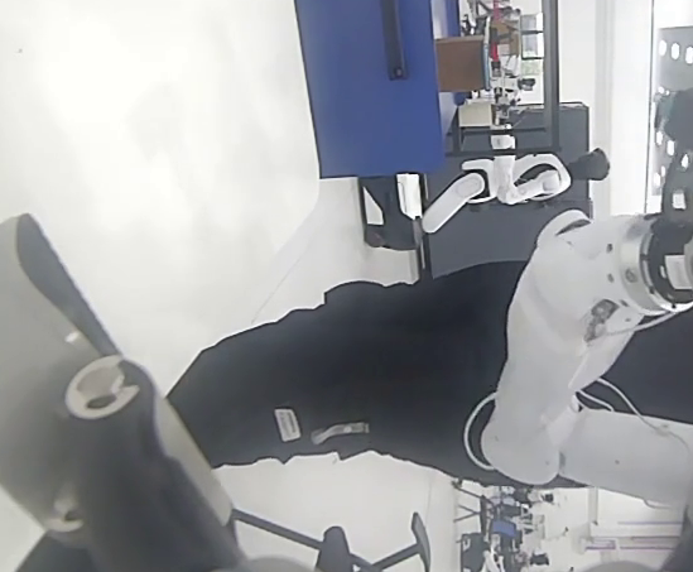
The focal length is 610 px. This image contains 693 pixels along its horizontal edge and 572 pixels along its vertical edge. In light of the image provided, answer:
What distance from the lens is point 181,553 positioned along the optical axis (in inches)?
2.76

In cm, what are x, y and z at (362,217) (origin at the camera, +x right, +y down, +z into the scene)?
(11.0, -44.5, 396.7)

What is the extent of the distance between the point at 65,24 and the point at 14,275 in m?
0.305

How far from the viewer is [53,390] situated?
3.30 inches

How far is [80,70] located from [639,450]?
2.062 feet

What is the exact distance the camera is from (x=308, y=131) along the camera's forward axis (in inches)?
28.89

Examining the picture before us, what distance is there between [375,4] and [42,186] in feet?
1.810

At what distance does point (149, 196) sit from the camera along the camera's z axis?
419mm

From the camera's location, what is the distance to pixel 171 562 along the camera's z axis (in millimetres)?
70

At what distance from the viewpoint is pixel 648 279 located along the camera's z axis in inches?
16.32

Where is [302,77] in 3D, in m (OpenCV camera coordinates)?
(-0.053, -0.248, 0.718)

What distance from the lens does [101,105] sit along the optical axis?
373mm

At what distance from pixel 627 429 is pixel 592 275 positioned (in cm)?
27.0

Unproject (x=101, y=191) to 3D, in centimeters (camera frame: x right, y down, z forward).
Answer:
(-14.2, -5.6, 37.4)

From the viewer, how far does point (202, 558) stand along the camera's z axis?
71 mm

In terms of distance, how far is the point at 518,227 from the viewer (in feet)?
11.804

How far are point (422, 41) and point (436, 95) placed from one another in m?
0.074
